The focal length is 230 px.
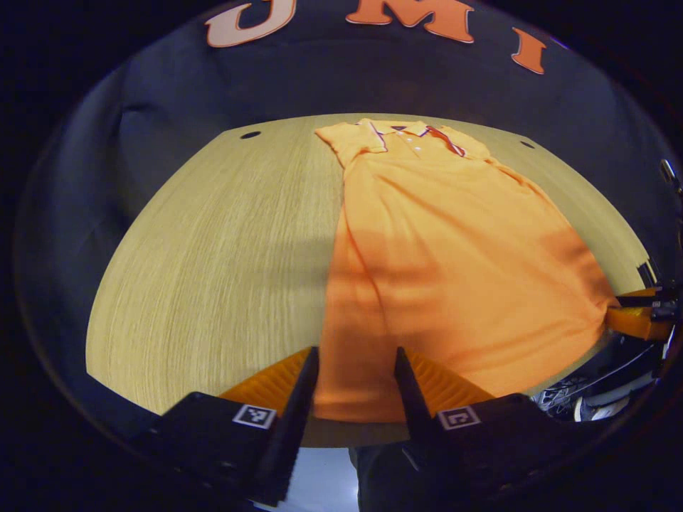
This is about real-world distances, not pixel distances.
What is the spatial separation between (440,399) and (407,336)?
0.242 ft

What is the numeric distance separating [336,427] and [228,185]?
1.194ft

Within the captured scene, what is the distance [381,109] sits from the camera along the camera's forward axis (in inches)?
21.84

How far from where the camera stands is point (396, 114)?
0.56 meters

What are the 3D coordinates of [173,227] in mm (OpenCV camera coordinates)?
(-234, -45, 251)

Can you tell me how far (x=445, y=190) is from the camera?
25.4 cm

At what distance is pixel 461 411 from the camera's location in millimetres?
57

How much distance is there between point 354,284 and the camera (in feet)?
0.59

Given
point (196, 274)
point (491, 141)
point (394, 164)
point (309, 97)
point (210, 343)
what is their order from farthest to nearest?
point (309, 97)
point (491, 141)
point (394, 164)
point (196, 274)
point (210, 343)

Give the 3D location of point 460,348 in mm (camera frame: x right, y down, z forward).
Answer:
(86, 77, 137)

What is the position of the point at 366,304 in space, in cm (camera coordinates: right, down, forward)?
(1.8, 4.1, 16.9)

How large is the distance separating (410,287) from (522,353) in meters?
0.12

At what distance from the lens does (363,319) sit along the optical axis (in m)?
0.16

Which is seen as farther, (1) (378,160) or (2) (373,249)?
(1) (378,160)

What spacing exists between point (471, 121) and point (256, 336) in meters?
0.83

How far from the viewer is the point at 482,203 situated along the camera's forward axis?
23.6cm

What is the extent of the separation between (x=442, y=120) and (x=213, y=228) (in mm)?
694

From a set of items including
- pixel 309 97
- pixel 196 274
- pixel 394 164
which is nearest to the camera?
pixel 196 274

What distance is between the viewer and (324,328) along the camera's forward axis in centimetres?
15.6

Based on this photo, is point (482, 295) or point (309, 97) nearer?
point (482, 295)

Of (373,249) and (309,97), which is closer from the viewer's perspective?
(373,249)

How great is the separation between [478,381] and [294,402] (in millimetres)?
129

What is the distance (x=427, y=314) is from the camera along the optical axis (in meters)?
0.16
